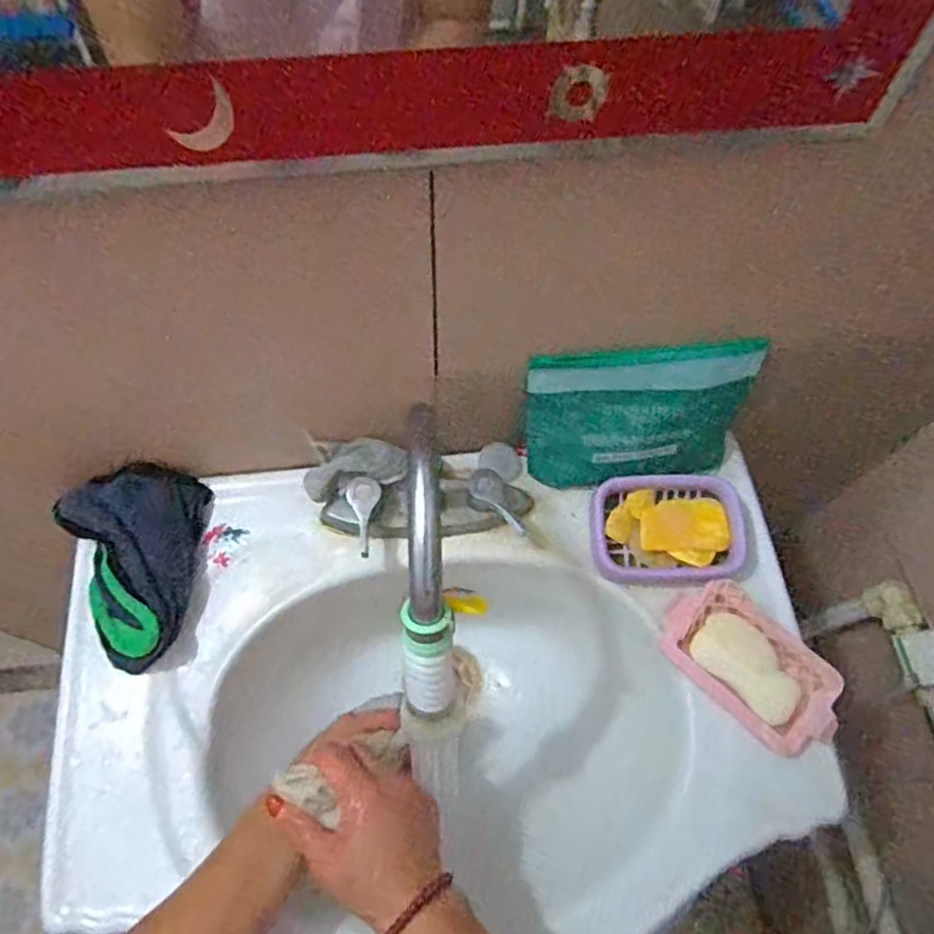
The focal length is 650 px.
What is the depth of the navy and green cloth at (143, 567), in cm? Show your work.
Opposite edges: (136, 460), (134, 675)
True size ≈ 18.1 cm
Size in pixels = √((136 − 134)² + (675 − 460)²) = 215 px
Depth = focal length × true size / size in pixels = 650 × 18.1 / 215 = 54.7 cm
